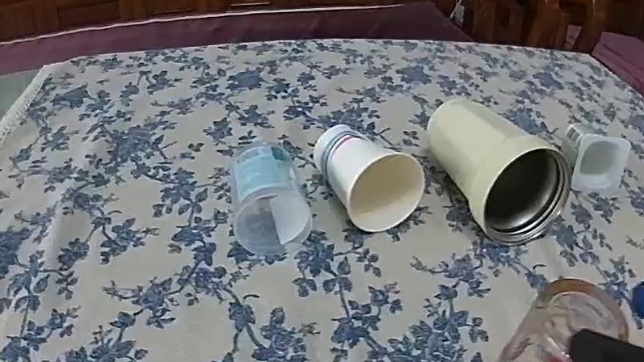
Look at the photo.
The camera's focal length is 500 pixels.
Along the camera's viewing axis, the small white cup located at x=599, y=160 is 16in out.
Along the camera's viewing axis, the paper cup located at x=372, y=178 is 15in out.
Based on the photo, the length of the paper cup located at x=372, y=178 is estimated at 4in.
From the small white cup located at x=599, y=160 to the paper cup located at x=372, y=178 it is 10in.
